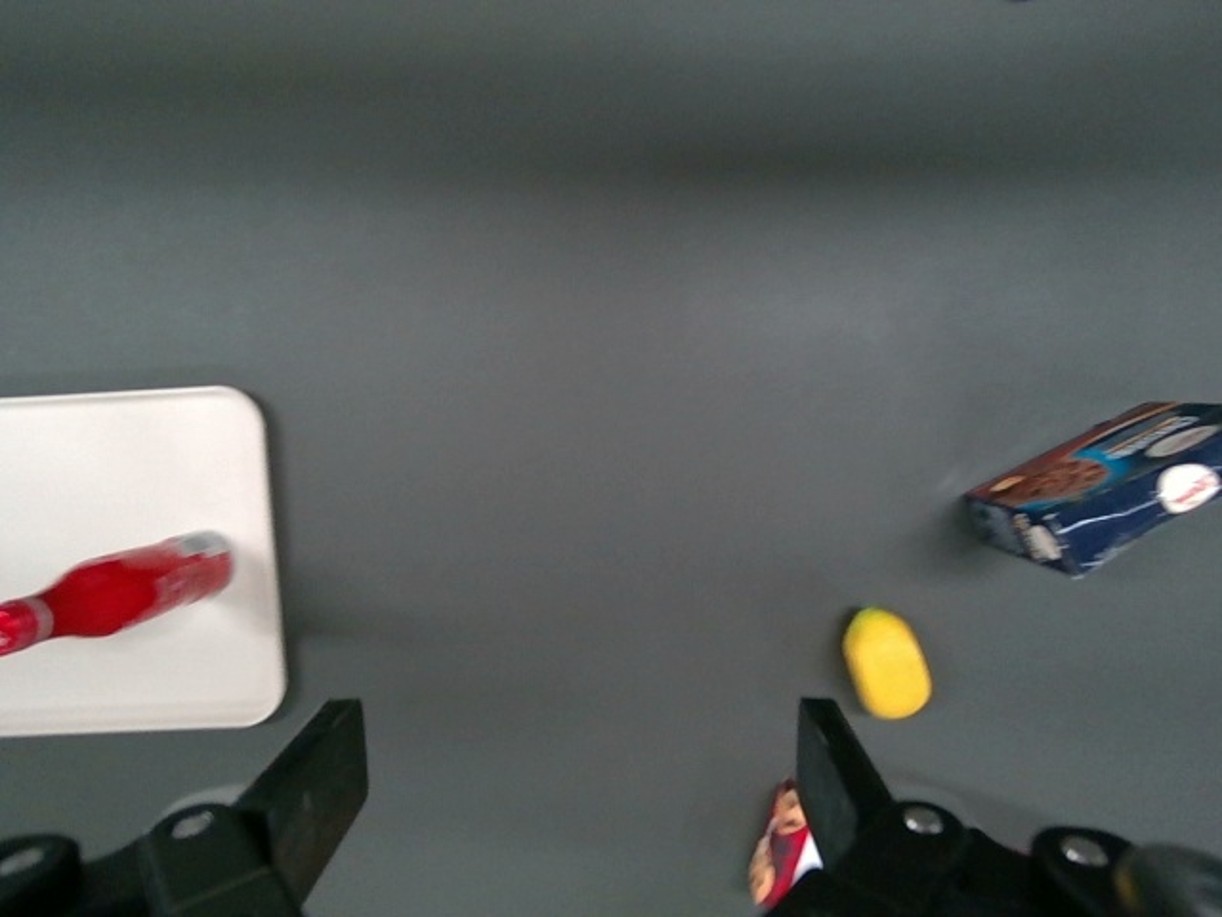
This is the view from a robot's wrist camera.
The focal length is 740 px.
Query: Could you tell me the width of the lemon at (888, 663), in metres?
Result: 0.054 metres.
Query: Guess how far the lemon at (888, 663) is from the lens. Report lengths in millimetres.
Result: 526 millimetres.
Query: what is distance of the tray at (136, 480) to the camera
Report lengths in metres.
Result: 0.577 metres.
